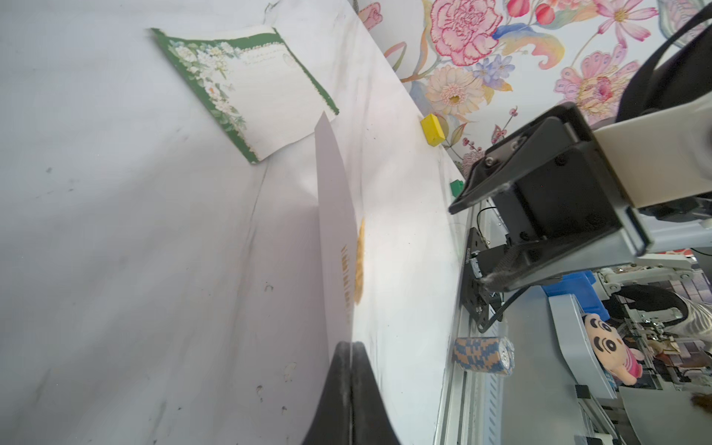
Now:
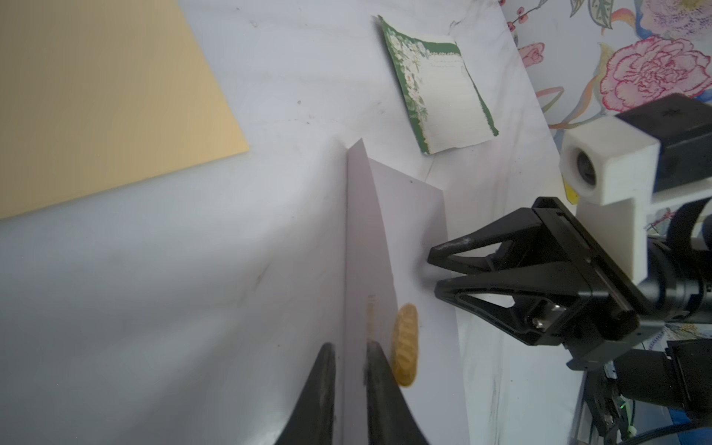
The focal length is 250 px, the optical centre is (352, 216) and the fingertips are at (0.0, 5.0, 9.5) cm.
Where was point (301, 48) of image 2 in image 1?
[37, 102]
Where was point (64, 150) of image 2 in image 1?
out of view
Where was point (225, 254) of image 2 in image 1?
out of view
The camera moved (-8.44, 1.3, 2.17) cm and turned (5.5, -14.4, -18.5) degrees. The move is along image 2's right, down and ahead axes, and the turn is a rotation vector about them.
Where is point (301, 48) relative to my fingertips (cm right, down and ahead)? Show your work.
In image 1: (37, 102)
Lens distortion: small
Corrected for the turn = (37, 102) rotated by (-5.5, 14.4, 18.5) degrees = (204, 87)
Shift in x = 204 - 301 = -97 px
Pixels from centre = 204 - 352 = -148 px
Depth = (focal length · move right - pixels from centre · move ahead) / shift = (250 · (-8.44) - (-148) · 2.17) / (-97) = (-2110 - (-321.16)) / (-97) = -1788.84 / (-97) = 18.4 cm
Right of the camera ≈ -3.8 cm
Down from the camera ≈ -11.6 cm
Offset = (right, down, depth) - fingertips = (-3.8, -11.6, 18.4) - (0.0, 5.0, 9.5) = (-3.8, -16.6, 8.9) cm
If I closed now, would that point be between the fingertips? no
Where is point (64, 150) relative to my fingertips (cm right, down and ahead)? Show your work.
In image 1: out of view, so can't triangulate
Depth ≈ 9.2 cm
Right of the camera = (x - centre x) · depth / focal length = (64 - 352) · 9.2 / 250 = -10.6 cm
Down from the camera = (y - centre y) · depth / focal length = (150 - 216) · 9.2 / 250 = -2.4 cm
Offset = (right, down, depth) - fingertips = (-10.6, -2.4, 9.2) - (0.0, 5.0, 9.5) = (-10.6, -7.4, -0.3) cm
If I closed now, would that point be between the fingertips? no
